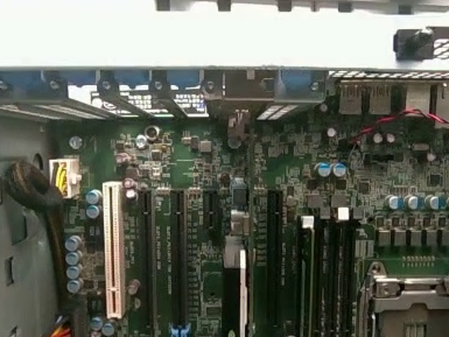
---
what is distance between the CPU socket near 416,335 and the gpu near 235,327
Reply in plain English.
The CPU socket near 416,335 and the gpu near 235,327 sit about 15.0 centimeters from each other.
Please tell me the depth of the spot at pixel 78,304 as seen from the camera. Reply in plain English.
The spot at pixel 78,304 sits 28.6 centimeters from the camera.
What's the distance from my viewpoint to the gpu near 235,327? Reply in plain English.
Relative to the camera, the gpu near 235,327 sits at a depth of 21.8 centimeters.
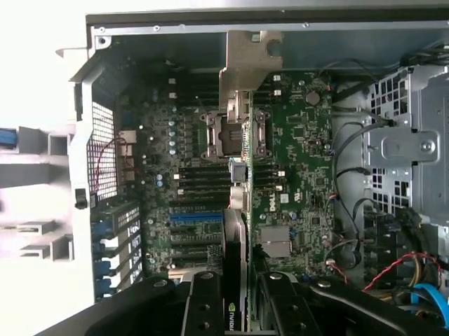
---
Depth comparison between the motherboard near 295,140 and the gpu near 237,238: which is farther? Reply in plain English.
Between the motherboard near 295,140 and the gpu near 237,238, the greater distance from the camera belongs to the motherboard.
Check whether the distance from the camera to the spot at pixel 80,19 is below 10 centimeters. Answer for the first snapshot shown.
Nope
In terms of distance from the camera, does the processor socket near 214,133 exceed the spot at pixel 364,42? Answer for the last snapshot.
Yep
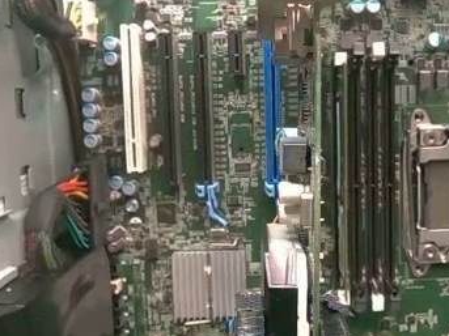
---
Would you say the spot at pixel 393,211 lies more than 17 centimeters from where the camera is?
Yep
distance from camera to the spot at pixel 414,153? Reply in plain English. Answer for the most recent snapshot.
The estimated depth of the spot at pixel 414,153 from the camera is 30.2 centimeters.
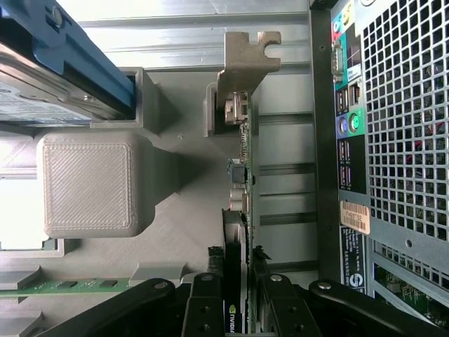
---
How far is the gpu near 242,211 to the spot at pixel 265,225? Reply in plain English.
From the gpu near 242,211 to the spot at pixel 265,225 it is 7.7 centimeters.
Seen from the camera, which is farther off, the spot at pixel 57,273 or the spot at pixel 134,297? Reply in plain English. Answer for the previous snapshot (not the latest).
Between the spot at pixel 57,273 and the spot at pixel 134,297, the more distant from the lens is the spot at pixel 134,297.
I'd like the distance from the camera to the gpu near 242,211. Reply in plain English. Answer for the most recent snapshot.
The estimated depth of the gpu near 242,211 from the camera is 15.2 centimeters.
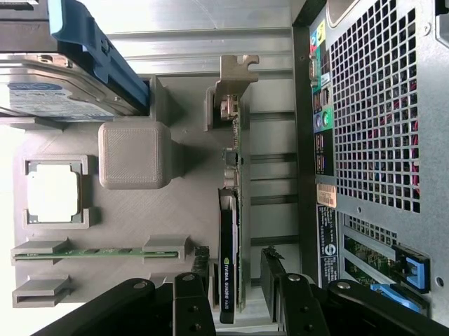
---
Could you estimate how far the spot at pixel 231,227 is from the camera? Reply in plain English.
The distance from the camera to the spot at pixel 231,227 is 18.2 centimeters.
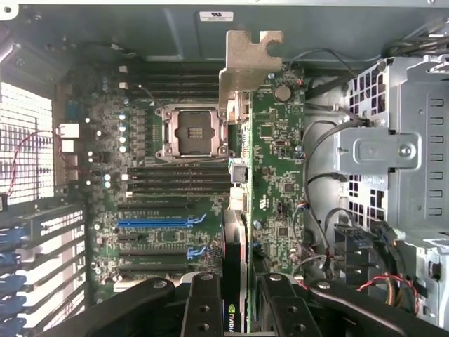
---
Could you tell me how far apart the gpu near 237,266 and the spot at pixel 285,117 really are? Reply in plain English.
Taking depth into account, the gpu near 237,266 and the spot at pixel 285,117 are 27.0 centimeters apart.
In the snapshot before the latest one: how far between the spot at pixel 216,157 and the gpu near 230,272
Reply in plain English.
The actual distance between the spot at pixel 216,157 and the gpu near 230,272 is close to 11.0 centimeters.
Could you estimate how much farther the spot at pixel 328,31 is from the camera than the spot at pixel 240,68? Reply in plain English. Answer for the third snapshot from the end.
Relative to the spot at pixel 240,68, the spot at pixel 328,31 is further back by 10.5 centimeters.
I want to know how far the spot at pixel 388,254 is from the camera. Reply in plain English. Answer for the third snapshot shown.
The scene depth at the spot at pixel 388,254 is 30.9 centimeters.
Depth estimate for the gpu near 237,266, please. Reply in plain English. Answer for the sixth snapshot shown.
The gpu near 237,266 is at a depth of 12.8 centimeters.
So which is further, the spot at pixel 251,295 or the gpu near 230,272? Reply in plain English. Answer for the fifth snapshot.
From the camera's viewpoint, the farther of the spot at pixel 251,295 and the gpu near 230,272 is the spot at pixel 251,295.
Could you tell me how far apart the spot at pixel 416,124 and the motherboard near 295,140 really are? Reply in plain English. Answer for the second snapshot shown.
In the real scene, the spot at pixel 416,124 and the motherboard near 295,140 are separated by 15.0 centimeters, point to point.
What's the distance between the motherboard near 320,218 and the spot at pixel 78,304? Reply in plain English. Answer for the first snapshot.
distance from the motherboard near 320,218 to the spot at pixel 78,304 is roughly 16.1 centimeters
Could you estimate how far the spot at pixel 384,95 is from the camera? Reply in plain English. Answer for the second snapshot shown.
The distance from the camera to the spot at pixel 384,95 is 37.9 centimeters.
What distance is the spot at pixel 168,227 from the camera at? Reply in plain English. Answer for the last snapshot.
The camera is separated from the spot at pixel 168,227 by 36.1 centimeters.
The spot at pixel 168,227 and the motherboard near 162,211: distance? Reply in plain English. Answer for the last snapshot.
Straight-line distance, the spot at pixel 168,227 to the motherboard near 162,211: 2.3 centimeters.
